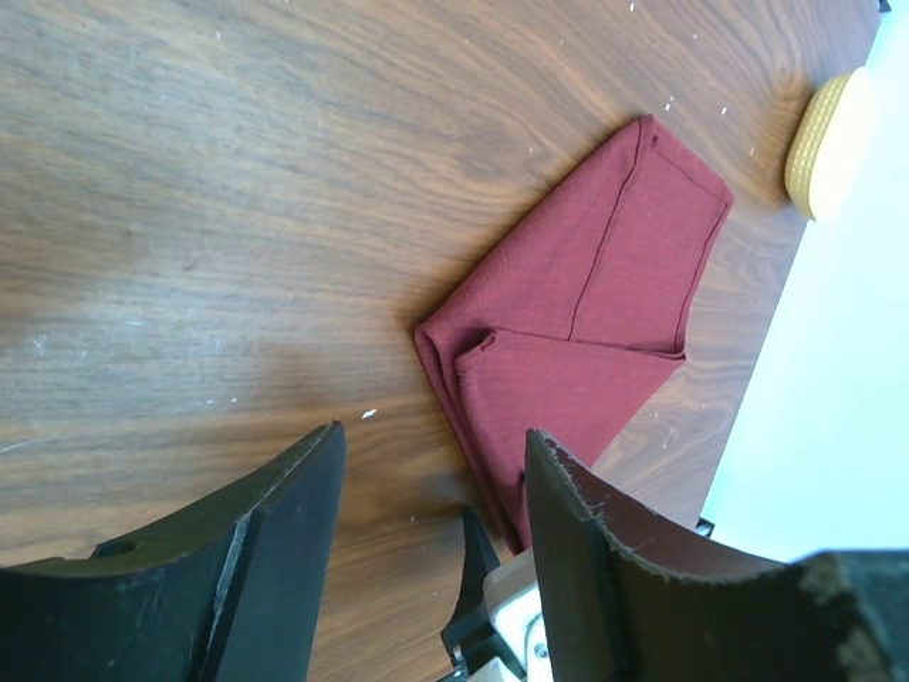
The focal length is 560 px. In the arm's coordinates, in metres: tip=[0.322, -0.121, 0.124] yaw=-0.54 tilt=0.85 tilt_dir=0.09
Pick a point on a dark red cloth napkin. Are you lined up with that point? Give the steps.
Dark red cloth napkin: pixel (560, 334)
Where the gripper would land if lowered vertically: (251, 327)
Error right in the image ≈ 0.210 m
Error up in the image ≈ -0.057 m
Image right, in the arm's axes = (cos(yaw), sin(yaw)) = (cos(-0.54), sin(-0.54)) = (0.858, -0.514)
Image up, in the arm's axes = (-sin(yaw), cos(yaw)) = (0.514, 0.858)
Move = error right × image right + error up × image up = 0.210 × (0.858, -0.514) + (-0.057) × (0.514, 0.858) = (0.151, -0.157) m
New position = tip + move = (0.322, -0.121) + (0.151, -0.157) = (0.473, -0.278) m
Length of the move = √(0.151² + (-0.157)²) = 0.218 m
Lined up (within 0.02 m)? 0.218 ≥ 0.02, so no
